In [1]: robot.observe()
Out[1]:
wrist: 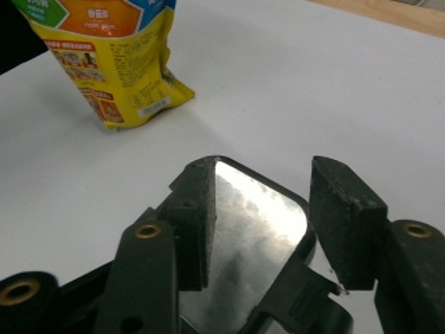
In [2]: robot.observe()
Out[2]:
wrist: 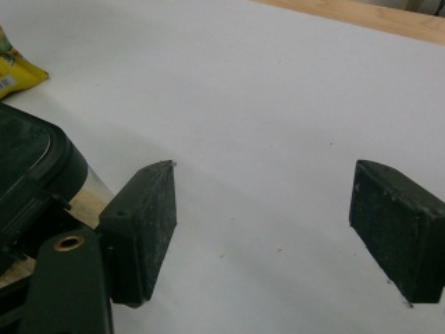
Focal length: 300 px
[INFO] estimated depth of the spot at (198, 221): 19.5 centimeters
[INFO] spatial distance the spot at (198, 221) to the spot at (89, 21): 32.1 centimeters
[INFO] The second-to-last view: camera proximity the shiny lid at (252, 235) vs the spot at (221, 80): the shiny lid at (252, 235)
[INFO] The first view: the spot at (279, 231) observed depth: 12.7 centimeters
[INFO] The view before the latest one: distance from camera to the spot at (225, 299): 12.1 centimeters
